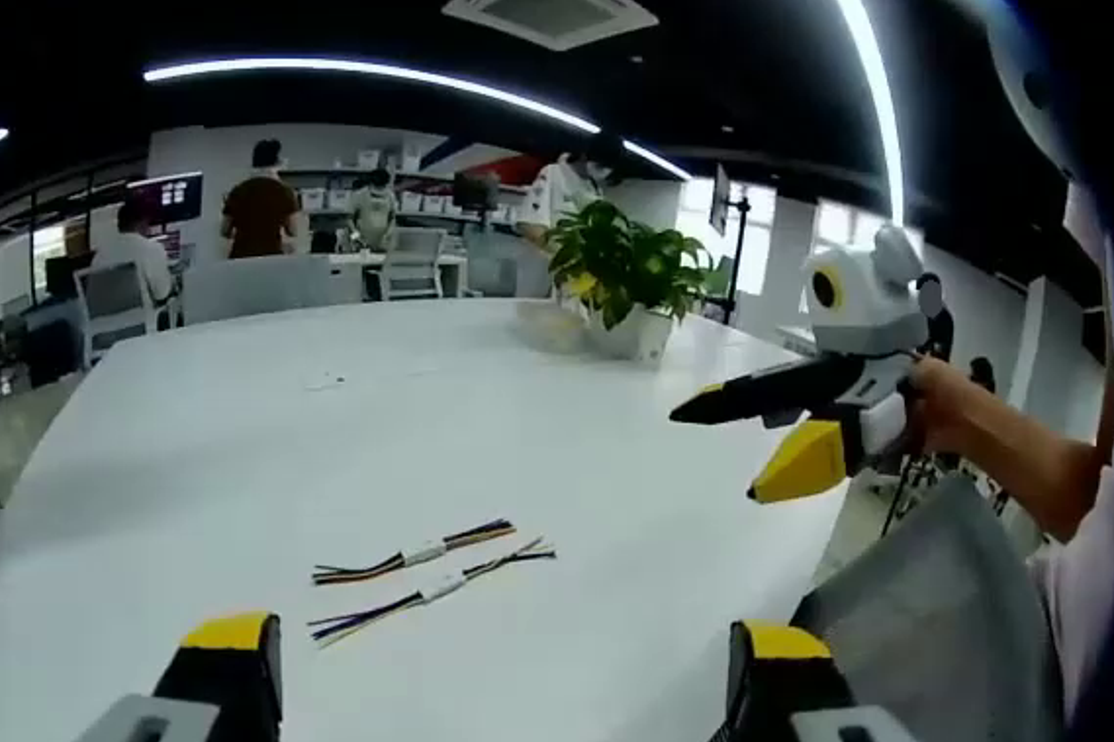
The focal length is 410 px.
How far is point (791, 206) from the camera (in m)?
3.825
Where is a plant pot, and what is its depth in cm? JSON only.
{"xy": [641, 337], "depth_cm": 79.8}
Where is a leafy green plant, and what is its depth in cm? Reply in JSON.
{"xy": [615, 259], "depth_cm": 74.6}
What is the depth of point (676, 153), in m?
4.358
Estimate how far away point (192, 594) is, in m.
0.204
